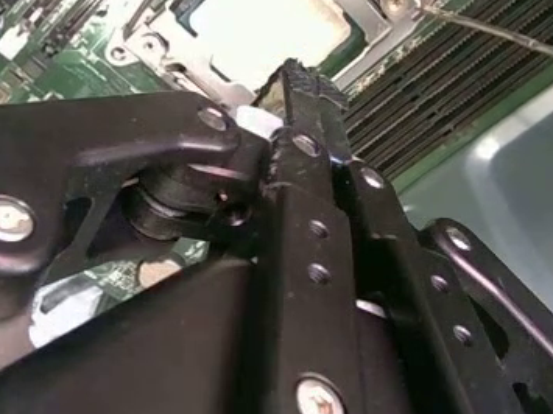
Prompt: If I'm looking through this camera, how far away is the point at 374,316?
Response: Depth: 0.095 m.

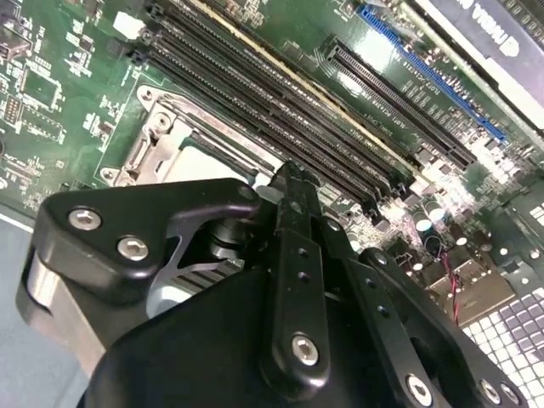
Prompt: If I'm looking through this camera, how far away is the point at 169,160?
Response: Depth: 0.175 m.

